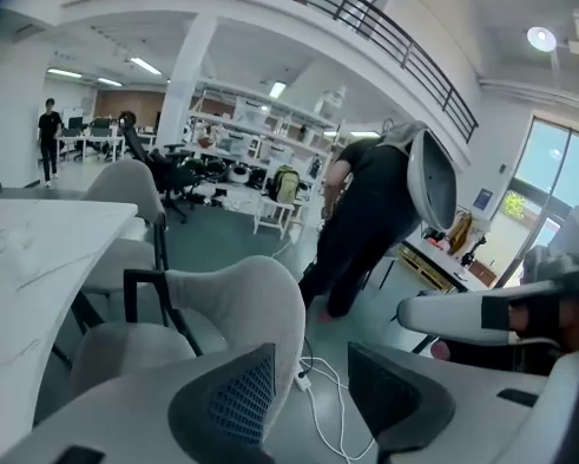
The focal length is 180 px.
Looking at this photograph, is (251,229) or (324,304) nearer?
(324,304)

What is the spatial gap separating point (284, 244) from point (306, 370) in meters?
1.444

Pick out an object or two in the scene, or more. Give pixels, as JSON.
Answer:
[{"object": "white cable", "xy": [342, 406]}]

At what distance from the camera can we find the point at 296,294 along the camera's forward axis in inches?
10.19

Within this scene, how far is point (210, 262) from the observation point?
57.22 inches

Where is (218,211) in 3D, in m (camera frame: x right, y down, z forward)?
(-0.957, -0.280, 2.398)

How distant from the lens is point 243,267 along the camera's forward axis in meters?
0.370

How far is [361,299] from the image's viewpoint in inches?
61.48

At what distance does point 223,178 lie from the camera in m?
2.458

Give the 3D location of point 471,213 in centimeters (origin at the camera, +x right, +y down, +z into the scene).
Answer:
(358.9, -50.8, 253.3)

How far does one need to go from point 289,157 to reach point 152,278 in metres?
2.240

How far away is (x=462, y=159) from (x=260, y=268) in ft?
15.606

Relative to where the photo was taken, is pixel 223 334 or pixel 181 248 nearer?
pixel 223 334

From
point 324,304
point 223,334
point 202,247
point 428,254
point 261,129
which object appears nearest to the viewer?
point 223,334

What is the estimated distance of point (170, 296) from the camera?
17.22 inches

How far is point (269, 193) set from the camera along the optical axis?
2.074 metres

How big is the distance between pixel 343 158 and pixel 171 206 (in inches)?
73.08

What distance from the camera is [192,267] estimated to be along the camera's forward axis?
1.340 m
